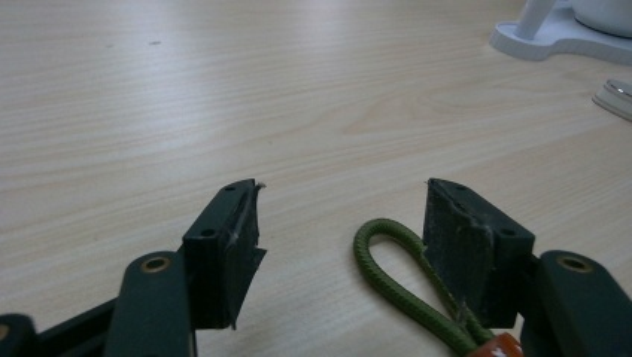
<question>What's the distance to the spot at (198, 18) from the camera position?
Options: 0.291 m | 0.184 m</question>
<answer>0.291 m</answer>
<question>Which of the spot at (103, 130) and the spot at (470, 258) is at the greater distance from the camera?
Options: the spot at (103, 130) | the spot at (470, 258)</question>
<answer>the spot at (103, 130)</answer>
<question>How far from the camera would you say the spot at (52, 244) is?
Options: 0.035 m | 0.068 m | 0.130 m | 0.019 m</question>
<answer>0.130 m</answer>
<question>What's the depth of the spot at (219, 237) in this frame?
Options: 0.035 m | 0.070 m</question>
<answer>0.070 m</answer>
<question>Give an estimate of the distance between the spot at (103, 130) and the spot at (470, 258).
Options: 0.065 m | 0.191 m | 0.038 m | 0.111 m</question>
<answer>0.191 m</answer>
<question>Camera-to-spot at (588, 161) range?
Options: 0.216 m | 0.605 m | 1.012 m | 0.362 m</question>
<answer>0.216 m</answer>
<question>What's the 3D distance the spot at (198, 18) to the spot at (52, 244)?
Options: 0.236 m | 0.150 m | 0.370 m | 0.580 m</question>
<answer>0.236 m</answer>
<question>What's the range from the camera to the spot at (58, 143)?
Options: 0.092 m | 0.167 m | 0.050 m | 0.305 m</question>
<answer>0.167 m</answer>
